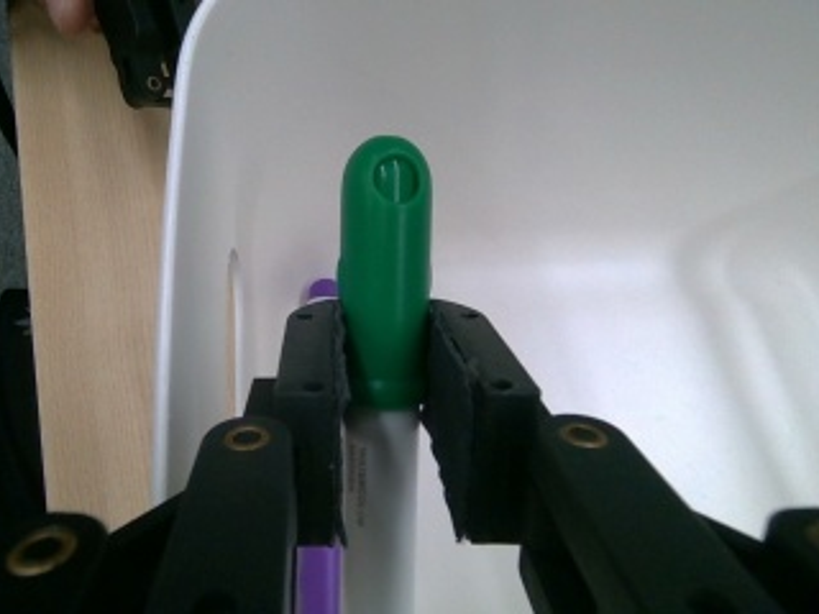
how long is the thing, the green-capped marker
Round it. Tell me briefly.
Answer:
Roughly 5 centimetres.
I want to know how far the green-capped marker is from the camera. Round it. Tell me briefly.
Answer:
Its depth is about 10 centimetres.
